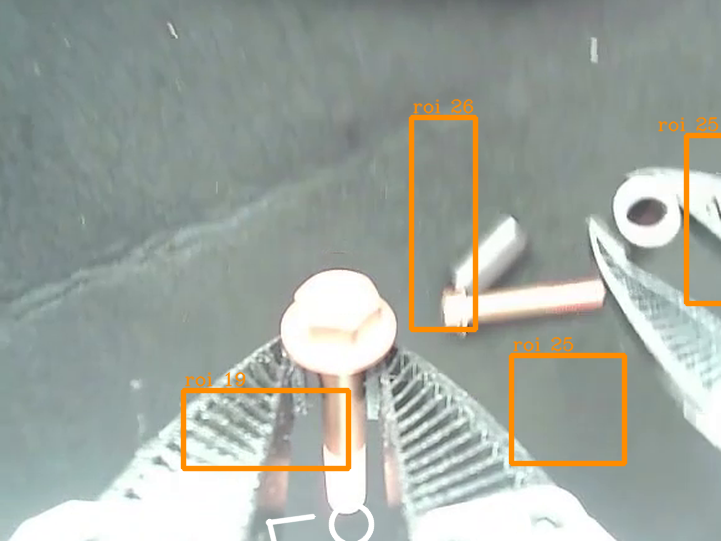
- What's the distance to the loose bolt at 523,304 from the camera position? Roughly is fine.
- 263 mm
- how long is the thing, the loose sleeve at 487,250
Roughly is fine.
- 41 mm
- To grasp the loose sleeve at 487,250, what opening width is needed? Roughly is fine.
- 19 mm
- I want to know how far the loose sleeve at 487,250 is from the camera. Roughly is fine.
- 262 mm
